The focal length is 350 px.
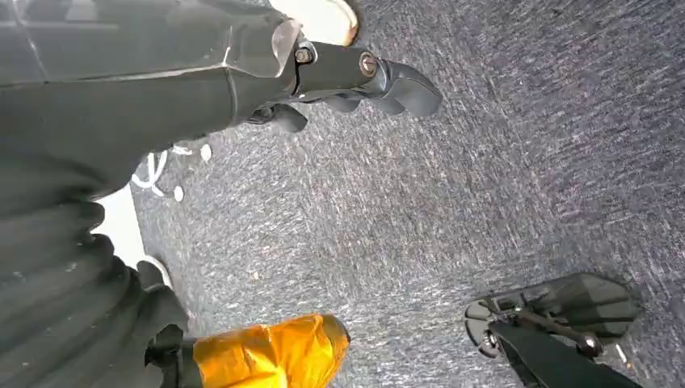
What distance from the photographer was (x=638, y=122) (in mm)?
461

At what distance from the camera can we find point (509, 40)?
0.545 metres

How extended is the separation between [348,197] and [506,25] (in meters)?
0.418

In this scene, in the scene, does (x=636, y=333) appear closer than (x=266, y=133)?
Yes

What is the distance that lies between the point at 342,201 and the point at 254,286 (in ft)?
1.232

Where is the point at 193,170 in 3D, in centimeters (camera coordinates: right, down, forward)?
(-47.2, -7.8, 105.2)

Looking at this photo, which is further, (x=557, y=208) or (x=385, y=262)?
(x=385, y=262)

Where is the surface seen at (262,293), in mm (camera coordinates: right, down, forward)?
(-223, 254, 903)

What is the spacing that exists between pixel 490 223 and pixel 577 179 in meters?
0.141

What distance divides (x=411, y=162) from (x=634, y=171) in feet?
1.081

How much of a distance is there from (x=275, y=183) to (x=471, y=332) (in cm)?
54.4

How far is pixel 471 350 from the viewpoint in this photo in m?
0.601

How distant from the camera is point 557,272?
521 mm

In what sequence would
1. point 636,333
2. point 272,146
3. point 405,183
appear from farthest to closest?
point 272,146 → point 405,183 → point 636,333

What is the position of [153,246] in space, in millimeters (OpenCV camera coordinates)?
(-690, 182, 1220)

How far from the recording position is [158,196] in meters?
1.177

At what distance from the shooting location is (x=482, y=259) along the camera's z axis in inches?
22.97

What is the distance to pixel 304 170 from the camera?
2.634 feet

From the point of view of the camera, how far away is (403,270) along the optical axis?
2.197ft

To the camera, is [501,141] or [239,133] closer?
[501,141]

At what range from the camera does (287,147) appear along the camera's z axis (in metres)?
0.826

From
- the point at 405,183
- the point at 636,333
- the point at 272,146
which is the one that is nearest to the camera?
the point at 636,333

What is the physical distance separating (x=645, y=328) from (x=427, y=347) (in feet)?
1.084
